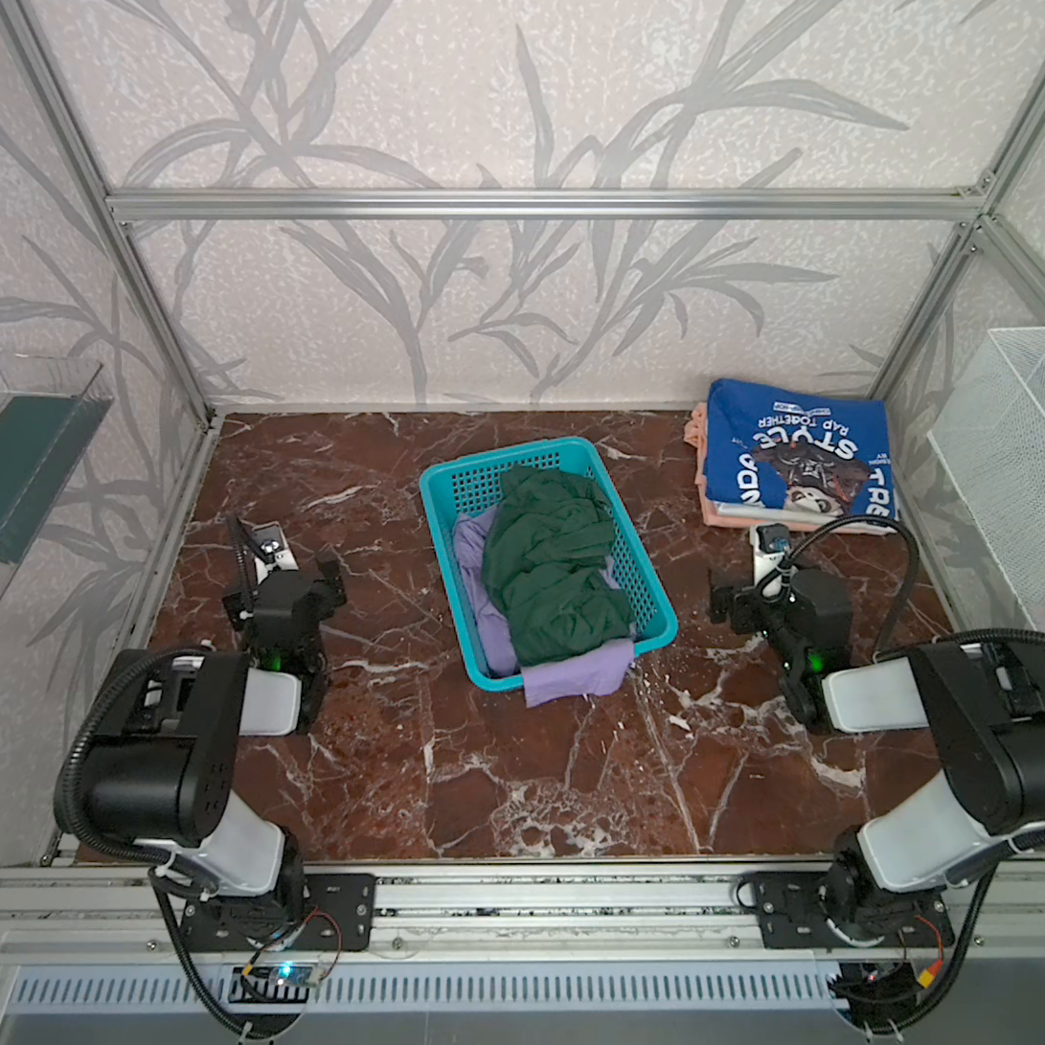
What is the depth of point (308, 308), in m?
1.126
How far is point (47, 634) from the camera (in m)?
0.874
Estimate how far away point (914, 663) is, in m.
0.534
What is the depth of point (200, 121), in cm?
90.0
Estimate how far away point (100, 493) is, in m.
0.998
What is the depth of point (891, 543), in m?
1.065
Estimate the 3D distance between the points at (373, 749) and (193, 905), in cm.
23.8
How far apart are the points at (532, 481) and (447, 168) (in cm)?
44.8
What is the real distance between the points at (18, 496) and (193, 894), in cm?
45.8
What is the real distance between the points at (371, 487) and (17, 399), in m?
0.487
